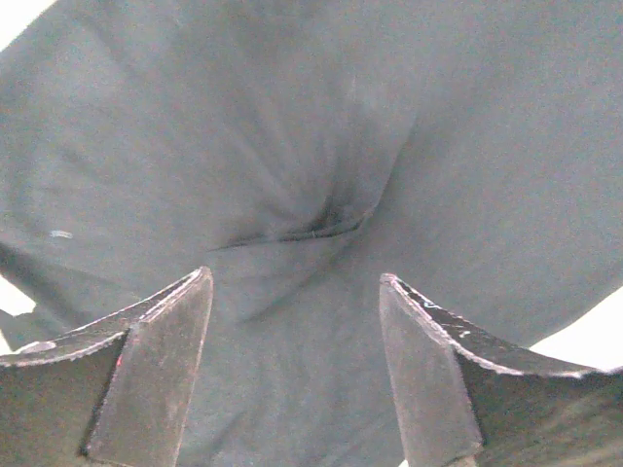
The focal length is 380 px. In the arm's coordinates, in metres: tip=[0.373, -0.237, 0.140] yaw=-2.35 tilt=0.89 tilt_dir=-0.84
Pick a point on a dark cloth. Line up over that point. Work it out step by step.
Dark cloth: at (302, 148)
Going straight down, the gripper lands at: (289, 261)
Error right in the picture ≈ 0.007 m
Error up in the picture ≈ 0.078 m
Picture right, in the arm's axes = (cos(yaw), sin(yaw)) = (cos(-2.35), sin(-2.35)) = (-0.703, -0.711)
Picture up, in the arm's axes = (-sin(yaw), cos(yaw)) = (0.711, -0.703)
Move = error right × picture right + error up × picture up = 0.007 × (-0.703, -0.711) + 0.078 × (0.711, -0.703) = (0.051, -0.060) m
New position = tip + move = (0.373, -0.237) + (0.051, -0.060) = (0.424, -0.297) m
Length of the move = √(0.051² + (-0.060)²) = 0.079 m
Already lined up (within 0.02 m)? 0.079 ≥ 0.02, so no
